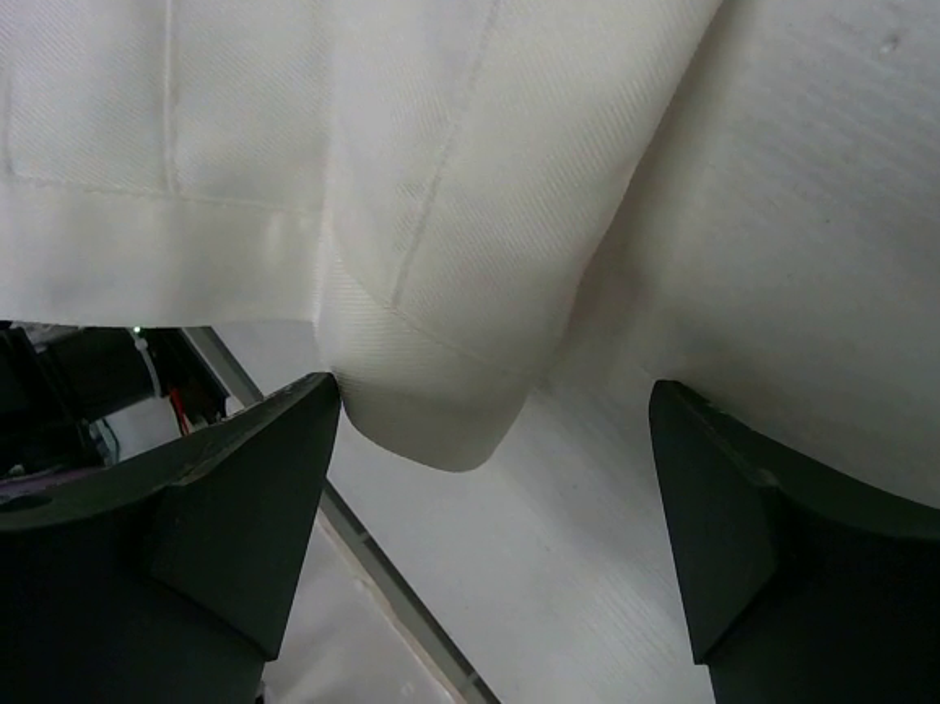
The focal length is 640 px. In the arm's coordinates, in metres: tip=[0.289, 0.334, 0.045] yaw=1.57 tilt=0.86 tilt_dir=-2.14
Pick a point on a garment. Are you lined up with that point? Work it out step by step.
Garment: at (374, 130)
Spot straight below the gripper: (494, 394)
Error right in the picture ≈ -0.025 m
Error up in the picture ≈ 0.058 m
Picture right, in the arm's axes = (cos(yaw), sin(yaw)) = (cos(1.57), sin(1.57)) = (0.001, 1.000)
Picture up, in the arm's axes = (-sin(yaw), cos(yaw)) = (-1.000, 0.001)
Move = error right × picture right + error up × picture up = -0.025 × (0.001, 1.000) + 0.058 × (-1.000, 0.001) = (-0.058, -0.025) m
Goal = tip + move = (0.289, 0.334) + (-0.058, -0.025) = (0.231, 0.309) m
Length of the move = √((-0.058)² + (-0.025)²) = 0.063 m
Lined up (within 0.02 m)? 0.063 ≥ 0.02, so no
